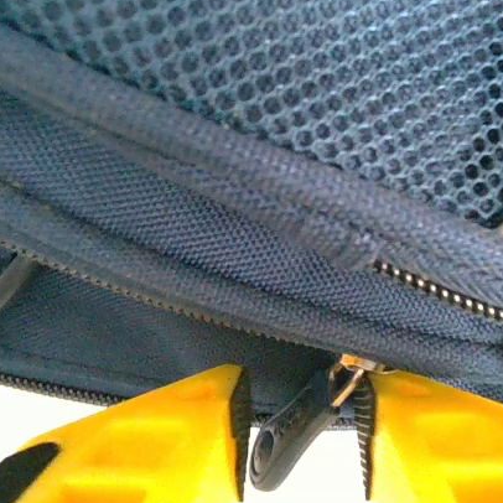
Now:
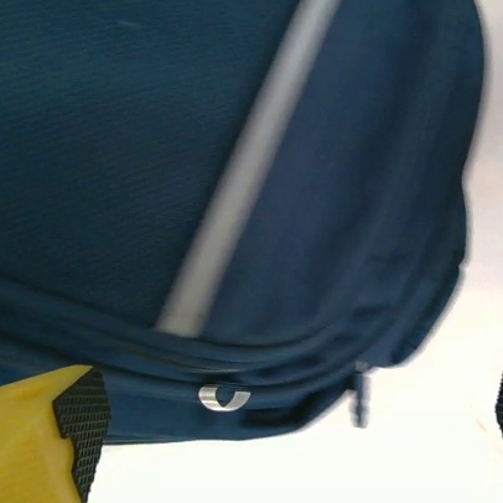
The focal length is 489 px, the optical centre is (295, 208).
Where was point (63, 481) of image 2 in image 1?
on the gripper
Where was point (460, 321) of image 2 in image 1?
out of view
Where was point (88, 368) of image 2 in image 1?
on the gripper
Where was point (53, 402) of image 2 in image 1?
on the gripper
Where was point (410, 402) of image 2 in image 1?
out of view
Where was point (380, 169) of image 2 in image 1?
out of view
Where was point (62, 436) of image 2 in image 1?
on the gripper
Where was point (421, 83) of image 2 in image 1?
out of view
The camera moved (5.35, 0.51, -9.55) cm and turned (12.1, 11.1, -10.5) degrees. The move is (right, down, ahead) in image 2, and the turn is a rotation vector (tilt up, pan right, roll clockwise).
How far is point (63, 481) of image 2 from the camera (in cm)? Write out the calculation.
In image 1: it moves with the camera, so can't triangulate
Estimated depth: about 7.9 cm
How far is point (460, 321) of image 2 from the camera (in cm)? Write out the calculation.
In image 1: out of view, so can't triangulate
Estimated depth: about 34.9 cm
